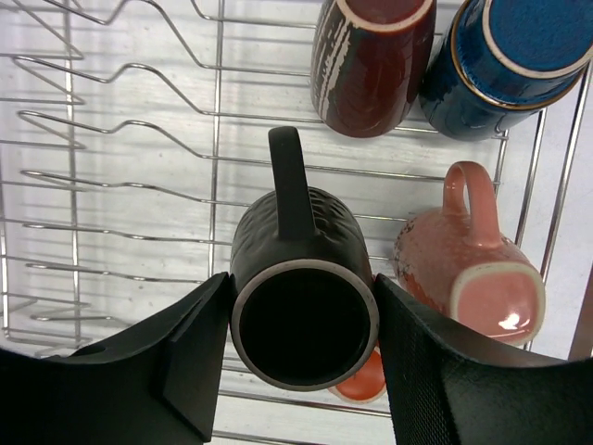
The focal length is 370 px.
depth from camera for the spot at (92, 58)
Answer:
Roughly 272 millimetres from the viewpoint.
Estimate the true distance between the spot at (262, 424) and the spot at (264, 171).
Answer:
Just about 219 millimetres.
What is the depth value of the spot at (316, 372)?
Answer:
The camera is 125 millimetres from the spot at (316, 372).
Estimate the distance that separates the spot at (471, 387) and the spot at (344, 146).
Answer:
229 millimetres or so.
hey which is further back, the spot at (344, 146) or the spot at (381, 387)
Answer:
The spot at (344, 146) is more distant.
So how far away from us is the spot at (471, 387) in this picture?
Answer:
It's about 57 millimetres away.
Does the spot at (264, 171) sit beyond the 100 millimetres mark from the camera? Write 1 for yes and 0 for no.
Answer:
1
